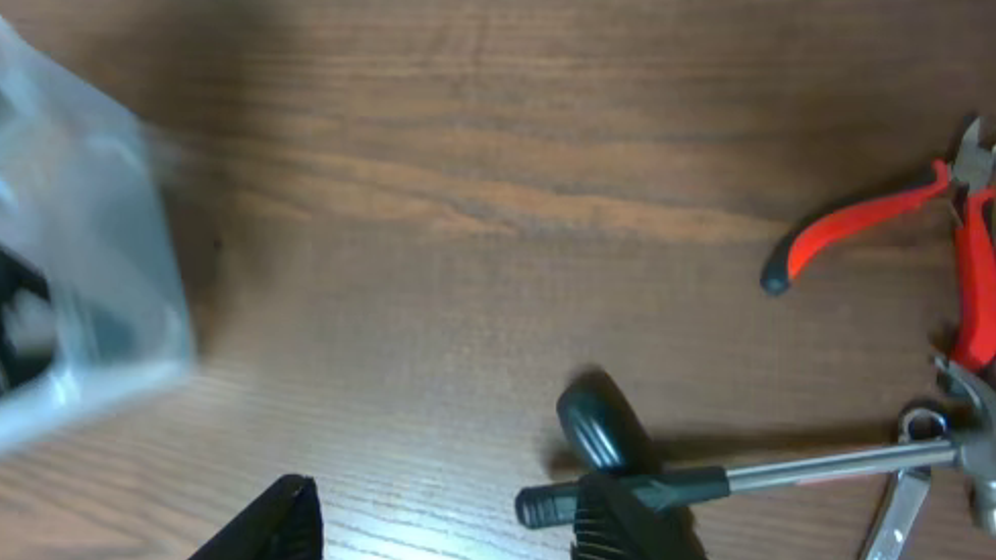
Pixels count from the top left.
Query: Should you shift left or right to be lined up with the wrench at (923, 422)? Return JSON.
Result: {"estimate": "right"}
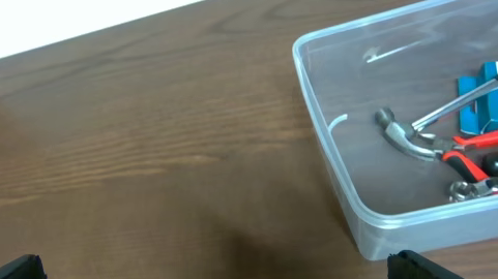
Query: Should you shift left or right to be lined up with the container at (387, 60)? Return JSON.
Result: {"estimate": "right"}
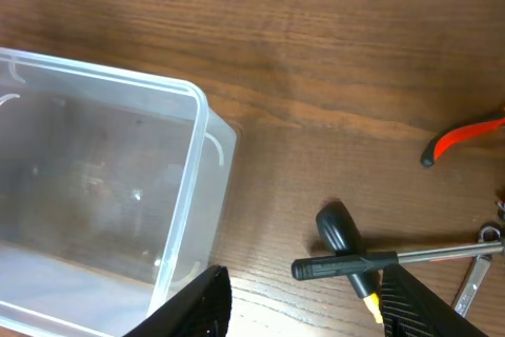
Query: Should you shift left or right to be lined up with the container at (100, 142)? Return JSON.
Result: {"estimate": "left"}
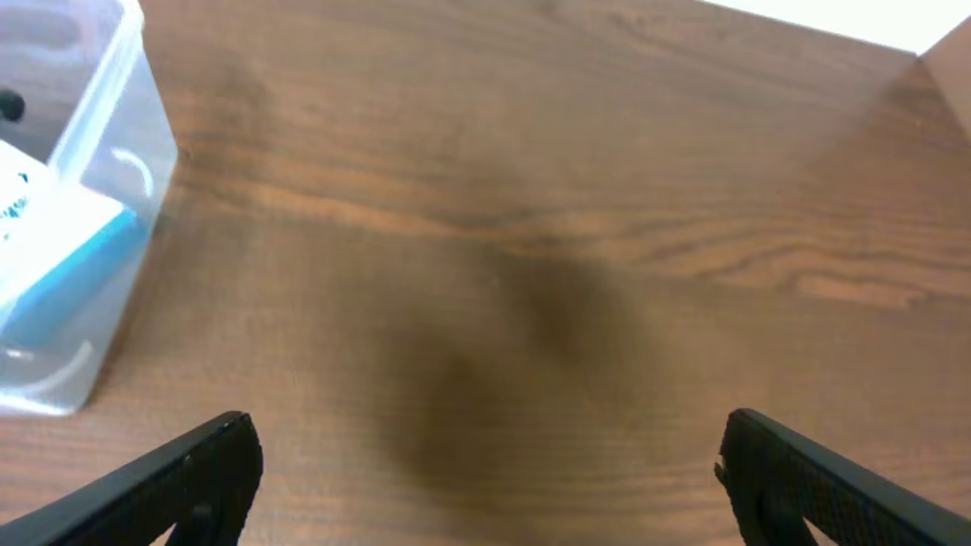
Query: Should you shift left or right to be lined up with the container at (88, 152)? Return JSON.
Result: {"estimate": "left"}
